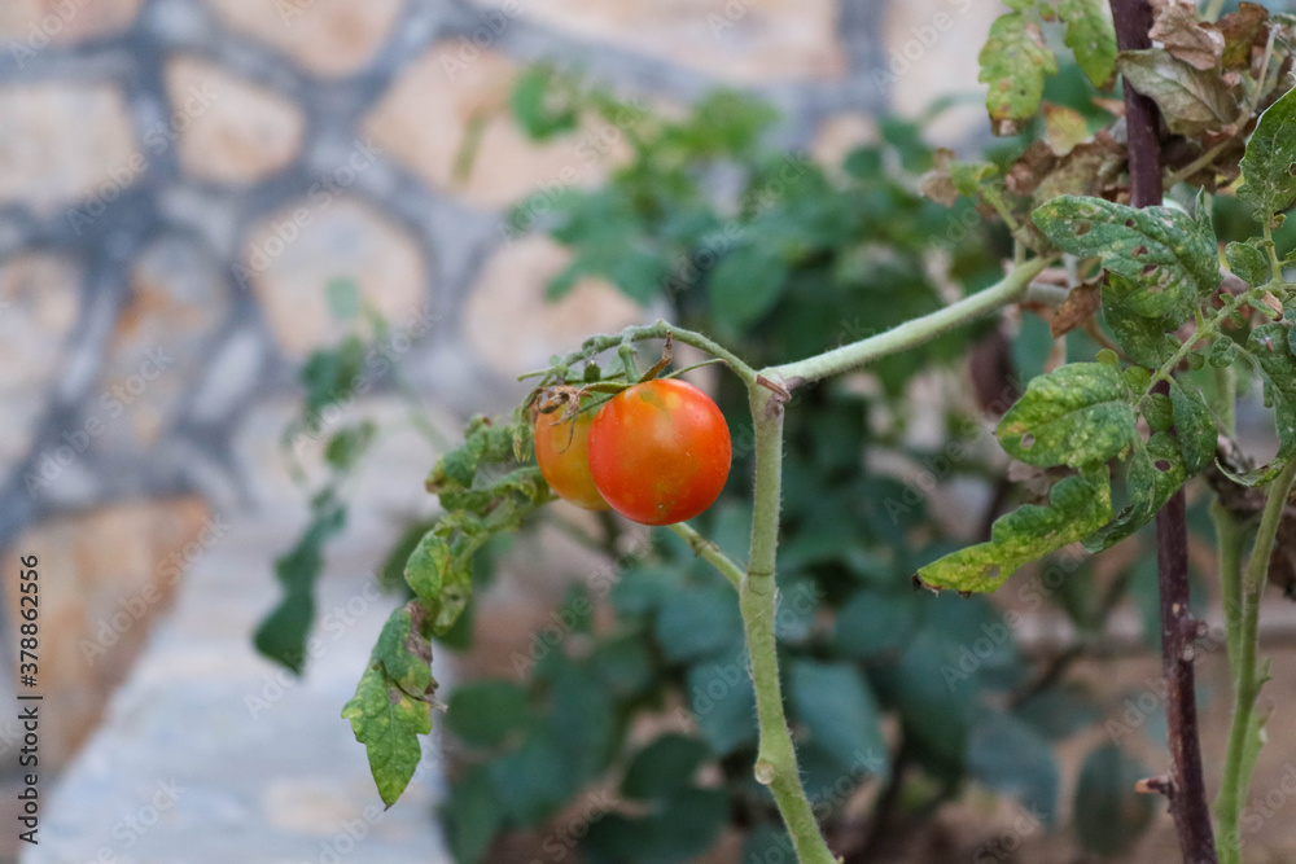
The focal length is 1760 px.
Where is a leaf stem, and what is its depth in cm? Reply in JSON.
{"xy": [913, 328], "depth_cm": 62.9}
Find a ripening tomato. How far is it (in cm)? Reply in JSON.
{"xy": [660, 451], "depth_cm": 57.6}
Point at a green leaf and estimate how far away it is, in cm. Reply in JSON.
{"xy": [1027, 535], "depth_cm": 55.3}
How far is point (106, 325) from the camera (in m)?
1.861
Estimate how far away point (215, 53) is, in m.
1.855
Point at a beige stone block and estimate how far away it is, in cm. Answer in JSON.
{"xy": [485, 117], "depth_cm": 183.1}
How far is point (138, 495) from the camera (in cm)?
189.3
